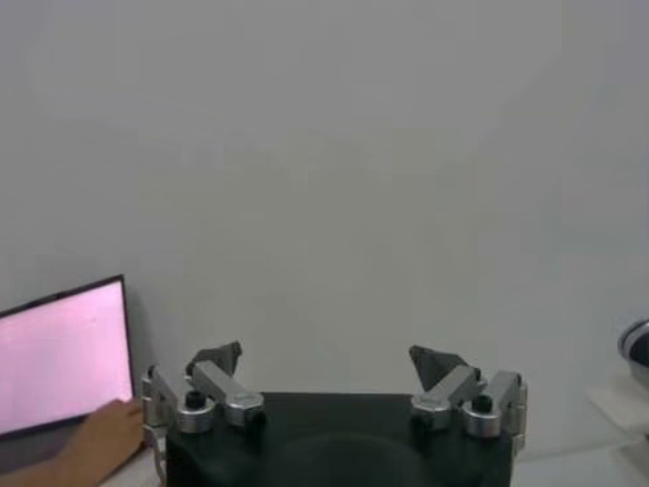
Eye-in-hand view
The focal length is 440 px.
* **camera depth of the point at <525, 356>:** 25.9 inches.
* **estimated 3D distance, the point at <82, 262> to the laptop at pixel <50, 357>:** 7.2 inches.
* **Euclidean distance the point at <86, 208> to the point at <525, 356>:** 31.8 inches.
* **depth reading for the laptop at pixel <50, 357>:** 30.8 inches.
